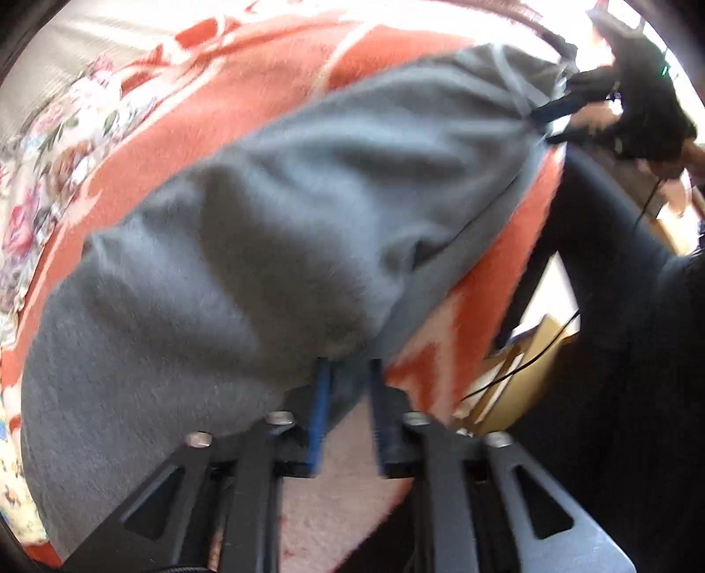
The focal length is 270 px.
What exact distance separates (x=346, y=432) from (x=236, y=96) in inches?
13.80

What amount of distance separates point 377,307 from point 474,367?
0.268 feet

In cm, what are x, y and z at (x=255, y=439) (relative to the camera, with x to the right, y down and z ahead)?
(-2.6, 4.0, 6.7)

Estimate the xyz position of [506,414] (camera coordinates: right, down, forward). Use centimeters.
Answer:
(29.5, 21.7, 40.8)

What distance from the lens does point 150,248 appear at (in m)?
0.136

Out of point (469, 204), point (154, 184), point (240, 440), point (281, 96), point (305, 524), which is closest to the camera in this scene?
point (240, 440)

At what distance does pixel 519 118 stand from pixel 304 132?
0.651ft

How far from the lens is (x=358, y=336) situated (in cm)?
13.4

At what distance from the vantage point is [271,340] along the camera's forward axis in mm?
135

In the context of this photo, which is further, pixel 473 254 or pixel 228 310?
pixel 473 254

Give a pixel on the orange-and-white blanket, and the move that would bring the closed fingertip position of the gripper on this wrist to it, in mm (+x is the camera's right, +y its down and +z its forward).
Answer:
(247, 102), offset (-111, -251, 101)

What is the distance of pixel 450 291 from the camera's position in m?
0.158

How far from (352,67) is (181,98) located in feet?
0.782

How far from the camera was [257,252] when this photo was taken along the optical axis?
13.6 centimetres

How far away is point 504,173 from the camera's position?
163 mm

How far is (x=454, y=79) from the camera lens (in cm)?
17.7

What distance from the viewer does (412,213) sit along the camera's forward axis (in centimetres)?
15.1

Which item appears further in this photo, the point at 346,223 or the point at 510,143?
the point at 510,143
